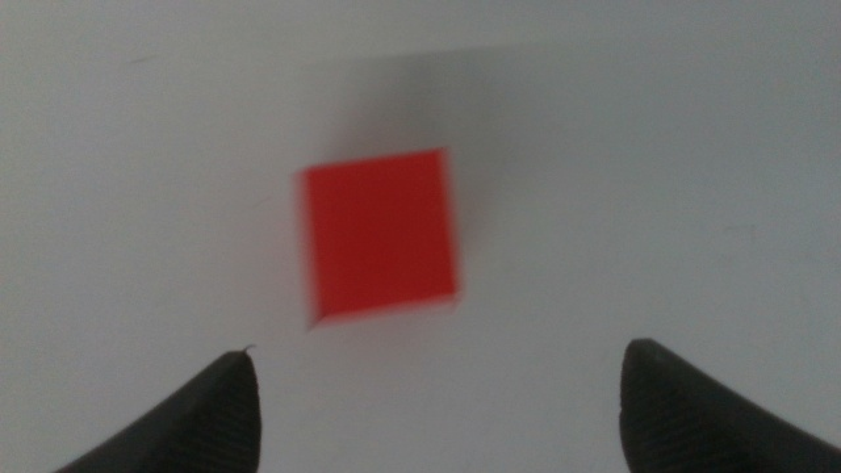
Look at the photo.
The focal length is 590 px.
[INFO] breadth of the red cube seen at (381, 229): 48 millimeters
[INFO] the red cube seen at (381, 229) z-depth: 199 millimeters
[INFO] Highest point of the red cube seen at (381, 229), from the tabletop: 49 millimeters
